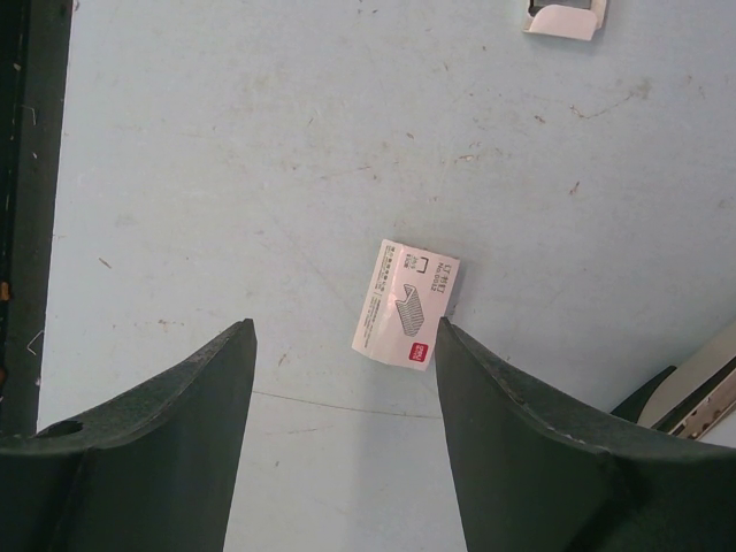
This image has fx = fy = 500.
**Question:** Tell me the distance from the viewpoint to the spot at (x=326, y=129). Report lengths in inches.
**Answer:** about 9.1 in

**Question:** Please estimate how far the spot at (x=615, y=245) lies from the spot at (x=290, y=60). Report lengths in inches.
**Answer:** about 7.1 in

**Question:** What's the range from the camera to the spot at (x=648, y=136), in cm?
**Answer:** about 24.4 cm

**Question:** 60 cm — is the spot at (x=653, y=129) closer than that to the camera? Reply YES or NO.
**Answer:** YES

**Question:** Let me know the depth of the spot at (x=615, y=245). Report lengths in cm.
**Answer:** about 24.9 cm

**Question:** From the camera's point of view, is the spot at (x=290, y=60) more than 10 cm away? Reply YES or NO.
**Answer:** YES

